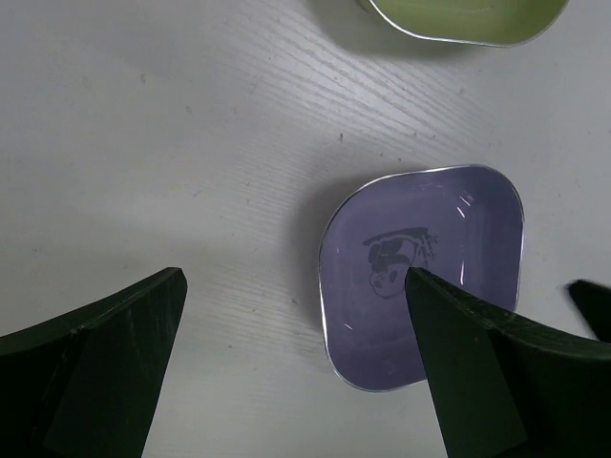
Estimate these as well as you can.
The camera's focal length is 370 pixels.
Give the depth of pixel [54, 439] relative to the camera.

It's 7.6 cm away.

Along the viewing direction, how far away is pixel [536, 72]?

About 25.4 cm from the camera.

Need depth of pixel [196, 132] from the camera.

Maybe 20.0 cm.

